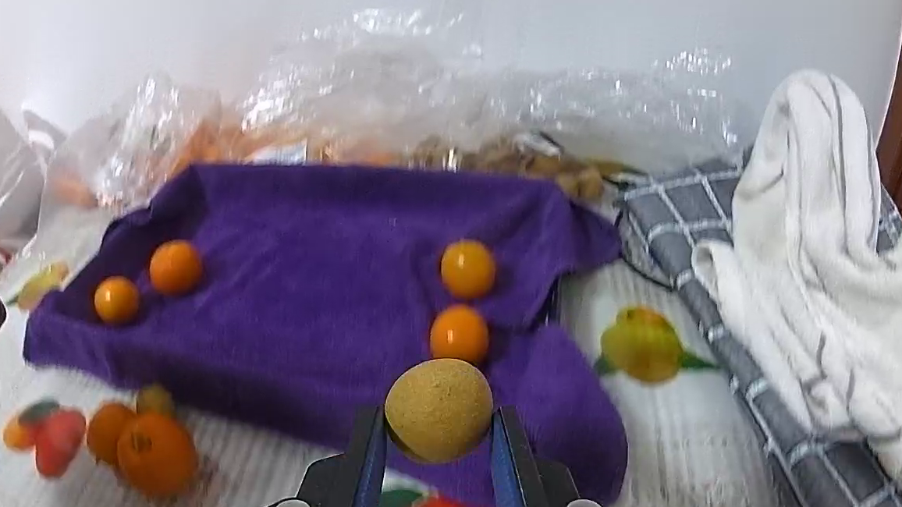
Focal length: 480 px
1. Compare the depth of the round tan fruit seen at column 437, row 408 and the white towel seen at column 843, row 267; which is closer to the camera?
round tan fruit
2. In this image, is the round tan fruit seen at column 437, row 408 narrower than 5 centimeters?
Yes.
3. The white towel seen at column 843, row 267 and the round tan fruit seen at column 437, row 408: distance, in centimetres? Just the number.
22.2
